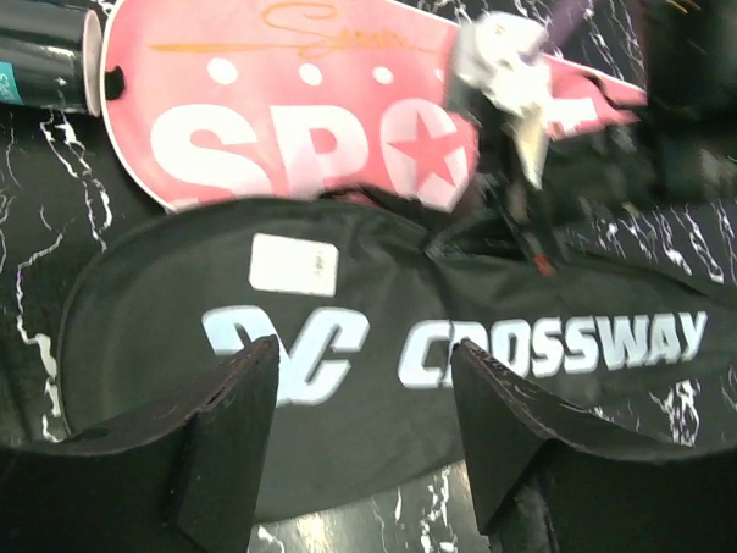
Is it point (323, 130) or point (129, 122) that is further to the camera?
point (323, 130)

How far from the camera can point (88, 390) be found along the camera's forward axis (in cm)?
27.8

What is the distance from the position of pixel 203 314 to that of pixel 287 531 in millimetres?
168

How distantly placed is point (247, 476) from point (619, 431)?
0.279 ft

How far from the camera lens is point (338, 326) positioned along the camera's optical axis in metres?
0.342

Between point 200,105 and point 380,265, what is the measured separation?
0.176m

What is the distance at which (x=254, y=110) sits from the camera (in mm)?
365

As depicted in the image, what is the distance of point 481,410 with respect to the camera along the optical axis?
11.4 cm

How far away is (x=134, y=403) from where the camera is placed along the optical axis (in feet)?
0.948

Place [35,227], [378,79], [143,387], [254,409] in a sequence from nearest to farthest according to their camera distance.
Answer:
1. [254,409]
2. [143,387]
3. [35,227]
4. [378,79]

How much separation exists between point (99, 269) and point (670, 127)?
33.6cm

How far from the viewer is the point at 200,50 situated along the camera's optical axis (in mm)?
358

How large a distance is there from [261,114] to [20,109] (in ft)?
0.539

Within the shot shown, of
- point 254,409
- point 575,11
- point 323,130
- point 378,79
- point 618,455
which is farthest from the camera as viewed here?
point 575,11

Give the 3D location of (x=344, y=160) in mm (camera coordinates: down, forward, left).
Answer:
(-93, 386, 19)

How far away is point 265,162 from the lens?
1.180ft

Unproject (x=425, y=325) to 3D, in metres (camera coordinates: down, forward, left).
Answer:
(0.038, 0.370, -0.044)

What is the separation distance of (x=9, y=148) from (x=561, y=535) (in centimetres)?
39.2

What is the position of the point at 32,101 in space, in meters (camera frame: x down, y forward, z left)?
(-0.112, 0.304, 0.215)

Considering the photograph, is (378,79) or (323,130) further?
(378,79)

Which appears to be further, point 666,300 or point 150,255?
point 666,300

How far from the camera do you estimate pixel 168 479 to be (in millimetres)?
72

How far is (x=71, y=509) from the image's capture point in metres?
0.053
